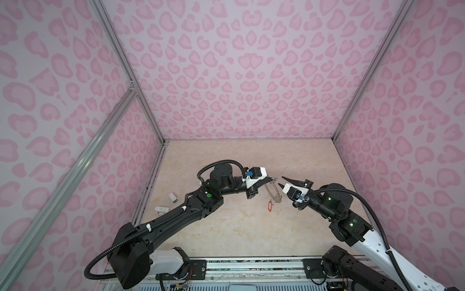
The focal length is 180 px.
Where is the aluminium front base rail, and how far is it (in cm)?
(273, 269), 75.8 cm
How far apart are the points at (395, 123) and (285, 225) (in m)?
0.673
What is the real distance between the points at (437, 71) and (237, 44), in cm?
76.3
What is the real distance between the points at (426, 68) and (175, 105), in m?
1.135
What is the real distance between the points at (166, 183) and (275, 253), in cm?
67.7
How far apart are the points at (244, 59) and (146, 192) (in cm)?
88.8
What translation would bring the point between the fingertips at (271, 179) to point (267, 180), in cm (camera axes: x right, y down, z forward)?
-1.8, 0.0, -2.1
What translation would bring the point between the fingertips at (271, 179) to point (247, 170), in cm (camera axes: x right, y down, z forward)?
-9.1, -3.5, -2.5
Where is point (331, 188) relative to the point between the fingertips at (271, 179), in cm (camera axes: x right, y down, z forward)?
15.0, 0.7, -14.0
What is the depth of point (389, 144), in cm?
83.8
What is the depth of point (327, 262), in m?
0.657
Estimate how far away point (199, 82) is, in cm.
96.6
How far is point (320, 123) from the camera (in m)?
1.178
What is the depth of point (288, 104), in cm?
107.6
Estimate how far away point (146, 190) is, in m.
1.040
